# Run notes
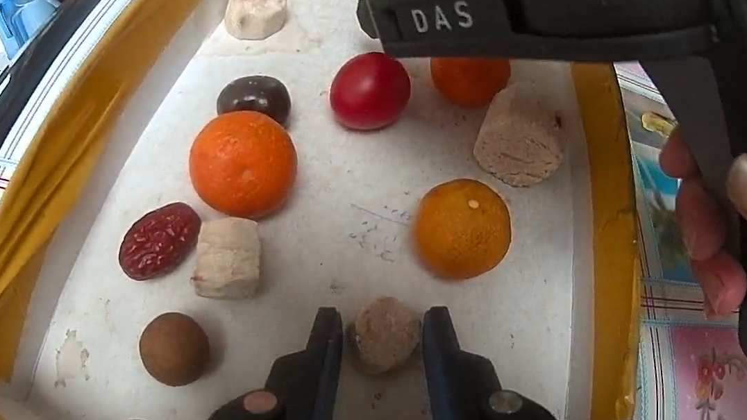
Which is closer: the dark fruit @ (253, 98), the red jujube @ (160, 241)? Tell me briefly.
Closer: the red jujube
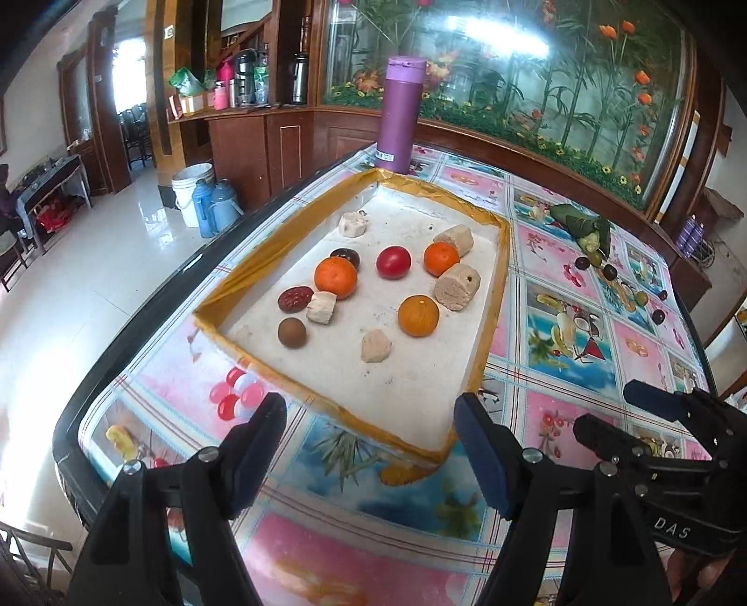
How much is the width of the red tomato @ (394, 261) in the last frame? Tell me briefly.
33mm
